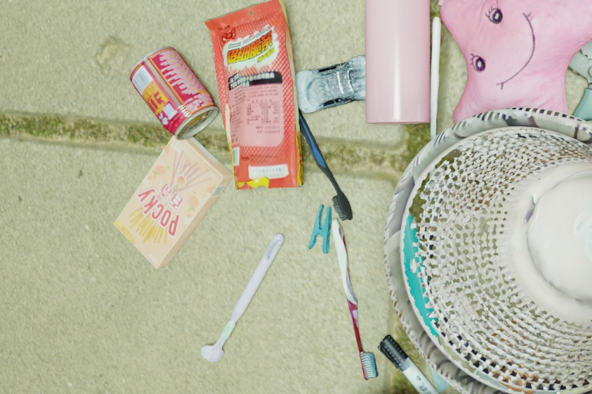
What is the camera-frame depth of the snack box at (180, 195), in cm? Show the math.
Edges: (208, 151), (135, 248)
Real span parallel to the image plane: about 14.9 cm
Apparent span = sqrt((208 - 135)^2 + (248 - 151)^2) = 121 px
Focal length: about 640 px
Distance = focal length * real span / apparent span = 640 * 14.9 / 121 = 78.8 cm
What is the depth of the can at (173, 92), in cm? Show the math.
Edges: (144, 57), (201, 131)
Real span parallel to the image plane: about 10.9 cm
Apparent span = sqrt((201 - 144)^2 + (131 - 57)^2) = 93 px
Distance = focal length * real span / apparent span = 640 * 10.9 / 93 = 75.0 cm
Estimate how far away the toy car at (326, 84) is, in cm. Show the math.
Edges: (297, 93), (365, 77)
Real span parallel to the image plane: about 7.7 cm
Apparent span = sqrt((365 - 297)^2 + (93 - 77)^2) = 70 px
Distance = focal length * real span / apparent span = 640 * 7.7 / 70 = 70.4 cm
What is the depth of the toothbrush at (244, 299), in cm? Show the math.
Edges: (284, 236), (206, 360)
Real span parallel to the image plane: about 17.6 cm
Apparent span = sqrt((284 - 206)^2 + (360 - 236)^2) = 146 px
Distance = focal length * real span / apparent span = 640 * 17.6 / 146 = 77.2 cm
